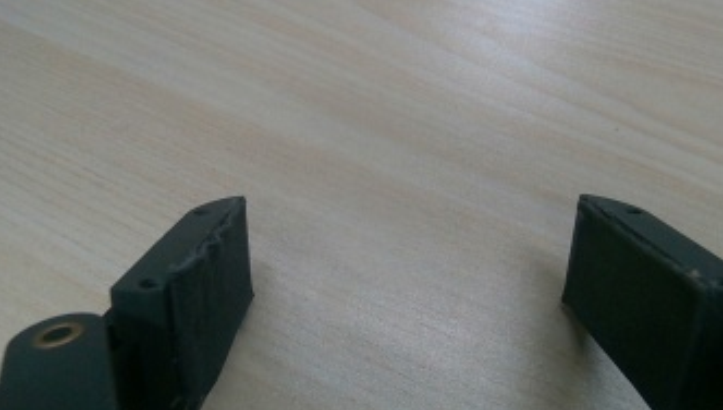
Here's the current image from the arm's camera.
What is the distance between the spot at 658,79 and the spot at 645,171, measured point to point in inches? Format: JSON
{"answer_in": 1.4}

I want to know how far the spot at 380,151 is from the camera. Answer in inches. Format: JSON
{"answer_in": 5.0}

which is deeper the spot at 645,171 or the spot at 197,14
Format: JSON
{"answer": "spot at 197,14"}

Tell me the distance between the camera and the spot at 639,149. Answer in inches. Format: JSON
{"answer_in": 5.1}

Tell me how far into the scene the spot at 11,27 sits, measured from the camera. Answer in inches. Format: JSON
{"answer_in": 5.8}

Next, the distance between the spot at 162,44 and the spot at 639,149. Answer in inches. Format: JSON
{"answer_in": 5.7}

